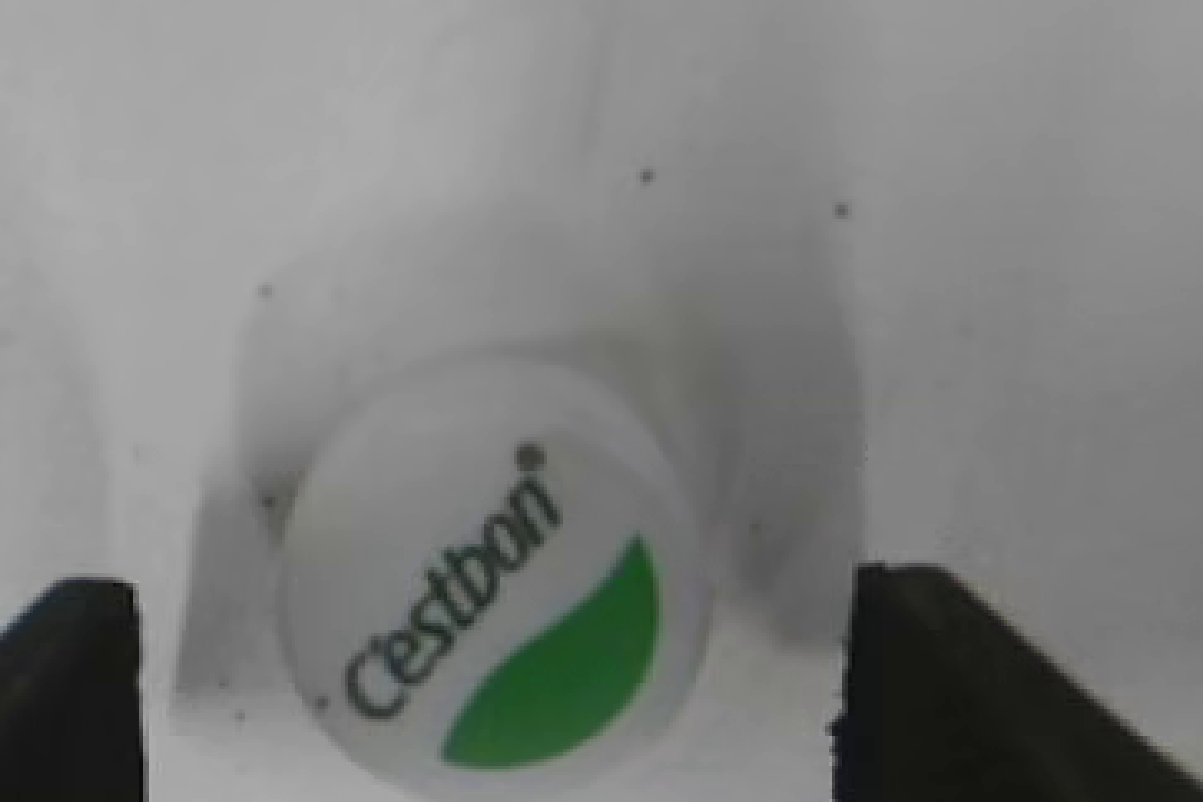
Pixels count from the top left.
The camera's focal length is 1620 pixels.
The span of the cap from edge to edge is 2.9cm.
Measured from the camera, the cap is 10.7cm away.
